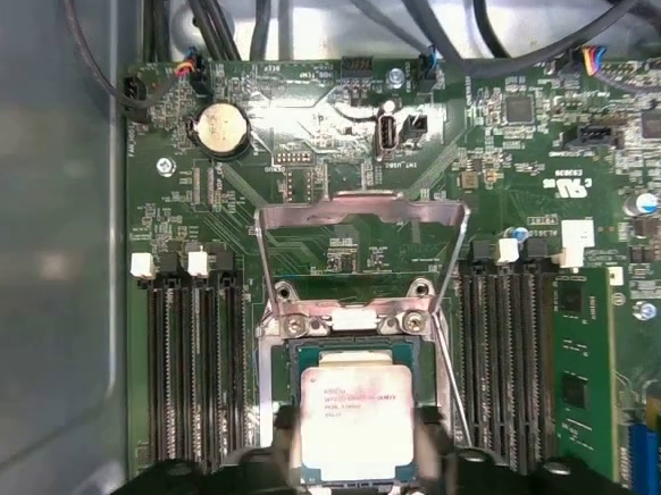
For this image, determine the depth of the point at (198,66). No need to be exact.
About 7 inches

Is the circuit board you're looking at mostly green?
Yes, it is

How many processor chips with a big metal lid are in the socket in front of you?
Just one

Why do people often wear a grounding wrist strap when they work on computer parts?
It drains away static electricity that could damage the delicate electronics.

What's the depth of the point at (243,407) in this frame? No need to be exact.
About 7 inches

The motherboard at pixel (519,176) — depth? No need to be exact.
About 7 inches

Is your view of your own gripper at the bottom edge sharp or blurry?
It's blurry

